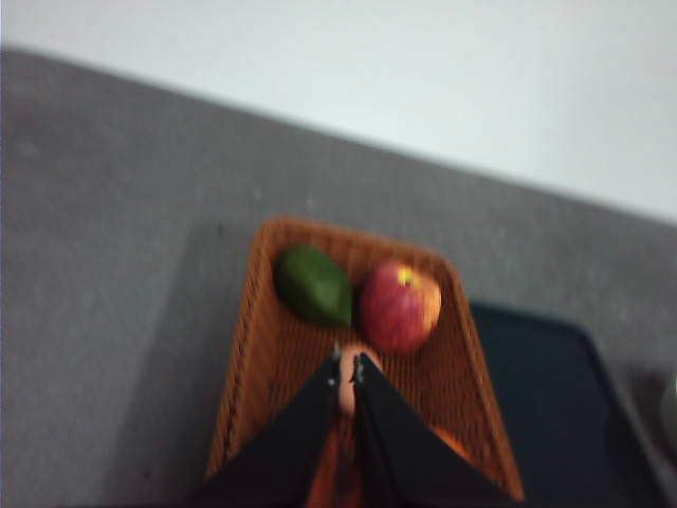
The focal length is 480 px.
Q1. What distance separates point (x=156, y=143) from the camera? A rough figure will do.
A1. It's about 57 centimetres away.

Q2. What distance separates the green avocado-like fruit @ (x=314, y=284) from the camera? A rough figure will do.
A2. 40 centimetres, roughly.

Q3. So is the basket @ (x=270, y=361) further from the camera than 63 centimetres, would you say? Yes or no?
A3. No

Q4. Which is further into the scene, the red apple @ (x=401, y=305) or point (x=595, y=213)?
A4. Point (x=595, y=213), by depth.

